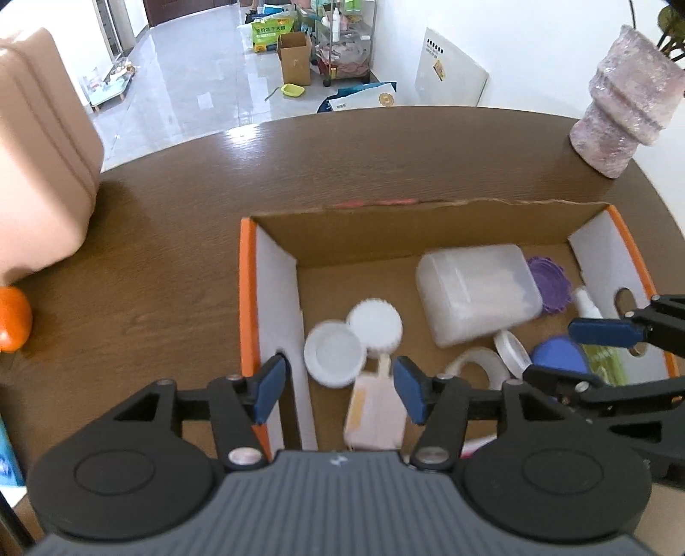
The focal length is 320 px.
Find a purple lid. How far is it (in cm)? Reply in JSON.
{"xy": [550, 279], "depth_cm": 23.5}
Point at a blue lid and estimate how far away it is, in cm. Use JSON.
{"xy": [560, 352], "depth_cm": 21.3}
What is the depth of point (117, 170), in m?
0.306
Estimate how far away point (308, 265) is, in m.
0.251
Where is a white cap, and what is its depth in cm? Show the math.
Position in the image: (334, 354)
Edge pixels: (311, 376), (354, 333)
Size in the image = √((354 - 311)² + (376 - 333)²) = 61 px
True size ≈ 4.0 cm
Depth = focal length · true size / size in the image = 320 · 4.0 / 61 = 21.0 cm
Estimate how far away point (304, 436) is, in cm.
17.8
